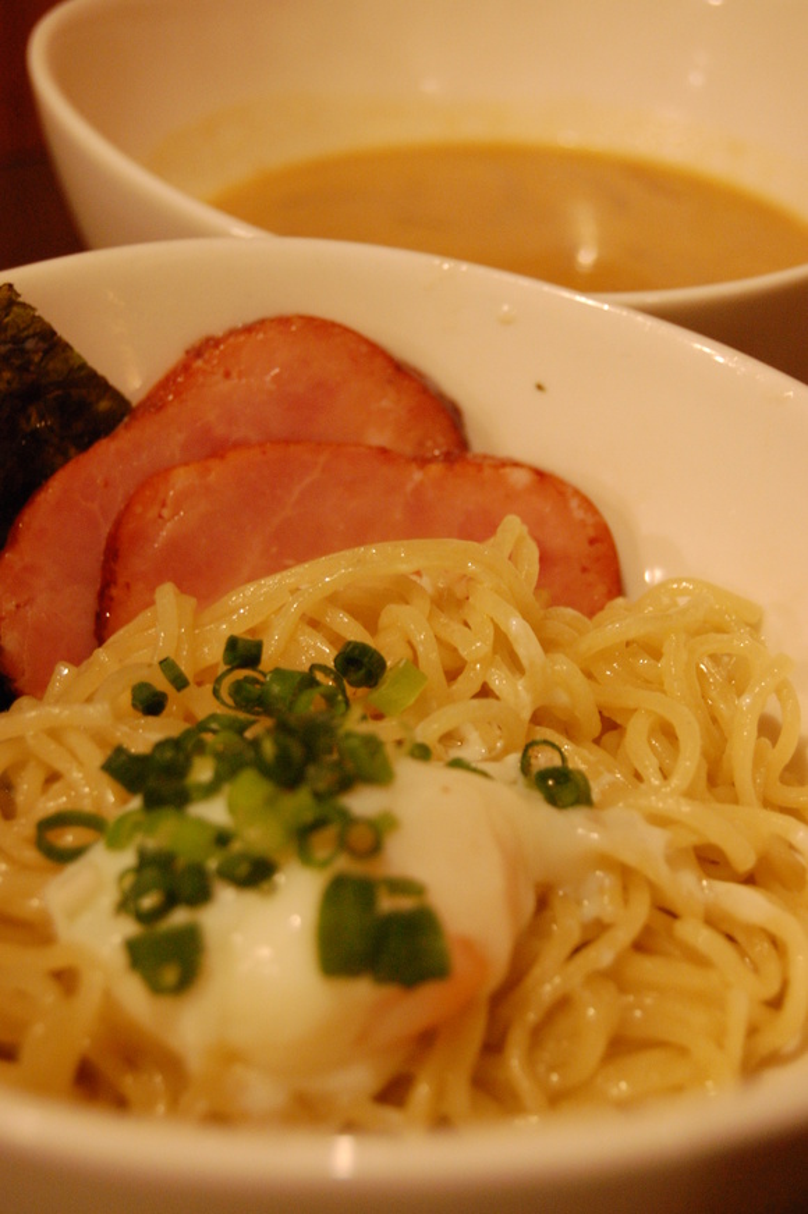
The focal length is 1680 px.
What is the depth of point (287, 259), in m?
0.289
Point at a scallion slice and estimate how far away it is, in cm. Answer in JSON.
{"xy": [167, 957], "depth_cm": 18.8}
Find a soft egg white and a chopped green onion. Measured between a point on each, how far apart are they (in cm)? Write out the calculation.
Soft egg white: pixel (280, 934), depth ≈ 18.9 cm
Chopped green onion: pixel (379, 933), depth ≈ 18.7 cm
Difference across the image ≈ 1.1 cm
Depth difference = 18.9 - 18.7 = 0.2 cm
Straight-line distance = √(difference across the image² + depth difference²) = √(1.1² + 0.2²) = 1.1 cm
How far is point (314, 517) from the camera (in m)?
0.271
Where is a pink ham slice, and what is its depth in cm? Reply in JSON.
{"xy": [337, 514], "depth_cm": 27.1}
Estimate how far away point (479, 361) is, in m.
0.291
